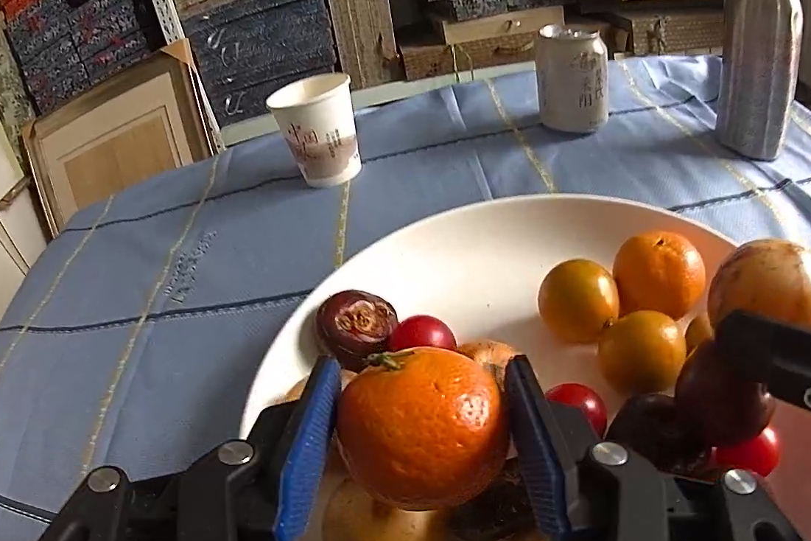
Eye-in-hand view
Prompt: For the log: distance between the paper cup at pixel <317, 132> and the silver bottle at pixel <759, 43> in centimeters?
Response: 37.0 cm

Prompt: Would you mind estimating how wide the paper cup at pixel <317, 132> is in centimeters?
Response: 6.0 cm

Prompt: Who is nearer to the camera, the drink can at pixel <573, 78> or the white plate at pixel <465, 242>?
Response: the white plate

Prompt: If I'm looking through this camera, how far away is the silver bottle at pixel <759, 43> in centimeters?
Response: 25.4 cm

